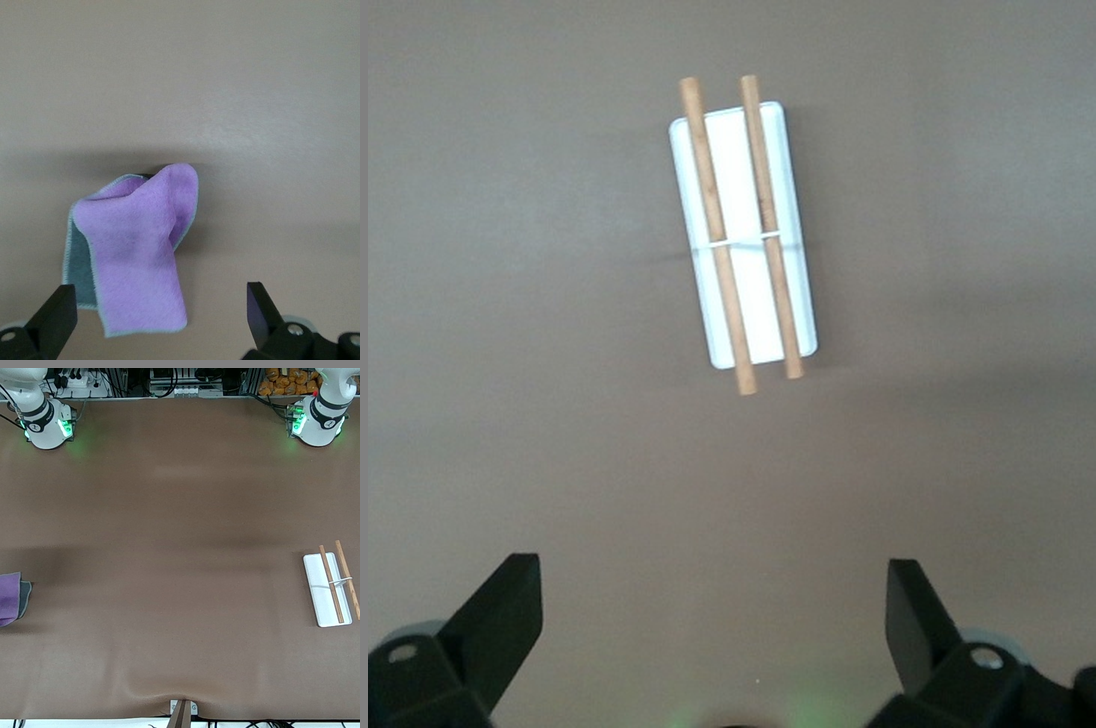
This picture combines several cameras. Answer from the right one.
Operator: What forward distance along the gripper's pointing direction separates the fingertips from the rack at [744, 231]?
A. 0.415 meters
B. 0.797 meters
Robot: A
